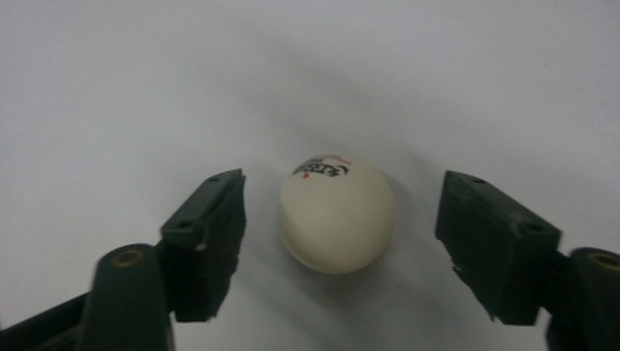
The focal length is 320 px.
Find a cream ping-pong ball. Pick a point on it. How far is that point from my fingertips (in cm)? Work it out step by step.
Where the fingertips would meet: pixel (334, 193), depth ≈ 11.2 cm
Cream ping-pong ball: pixel (337, 208), depth ≈ 9.2 cm
Forward = object depth - fingertip depth = 9.2 - 11.2 = -2.0 cm
Right of the fingertips ≈ -0.1 cm
Down from the fingertips ≈ 0.3 cm
Straight-line distance = √(forward² + right² + down²) = √((-2.0)² + (-0.1)² + 0.3²) = 2.0 cm
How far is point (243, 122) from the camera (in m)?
0.141
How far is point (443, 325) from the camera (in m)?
0.118
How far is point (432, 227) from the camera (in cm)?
12.9
